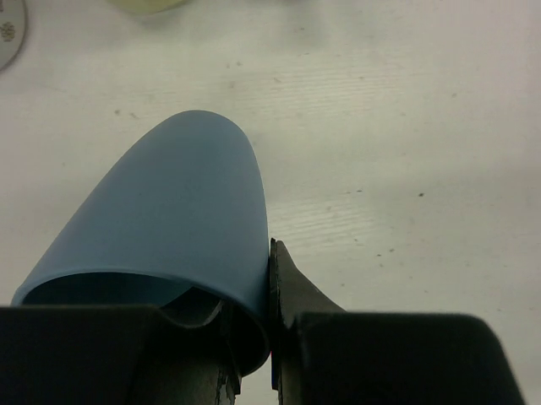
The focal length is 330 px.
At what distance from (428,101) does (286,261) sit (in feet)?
0.700

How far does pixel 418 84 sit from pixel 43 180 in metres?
0.295

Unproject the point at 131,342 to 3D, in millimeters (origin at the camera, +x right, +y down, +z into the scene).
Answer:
(-14, 14, 33)

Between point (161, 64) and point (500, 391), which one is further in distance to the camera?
point (161, 64)

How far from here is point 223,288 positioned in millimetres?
85

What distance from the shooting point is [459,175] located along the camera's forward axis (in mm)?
272

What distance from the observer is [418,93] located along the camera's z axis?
25.6cm

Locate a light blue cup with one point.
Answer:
(170, 219)

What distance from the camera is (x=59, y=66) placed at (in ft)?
0.758

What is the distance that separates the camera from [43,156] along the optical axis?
241mm

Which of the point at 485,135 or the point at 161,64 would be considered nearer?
the point at 161,64

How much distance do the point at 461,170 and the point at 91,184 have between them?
29.5cm

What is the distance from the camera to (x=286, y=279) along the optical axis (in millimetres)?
92

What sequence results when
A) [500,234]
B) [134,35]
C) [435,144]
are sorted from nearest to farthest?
[134,35] < [435,144] < [500,234]

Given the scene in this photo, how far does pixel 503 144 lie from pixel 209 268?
28.3cm

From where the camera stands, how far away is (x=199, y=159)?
121 millimetres

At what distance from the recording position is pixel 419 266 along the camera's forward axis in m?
0.285

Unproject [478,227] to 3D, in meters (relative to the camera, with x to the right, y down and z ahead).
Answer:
(0.175, 0.019, 0.282)
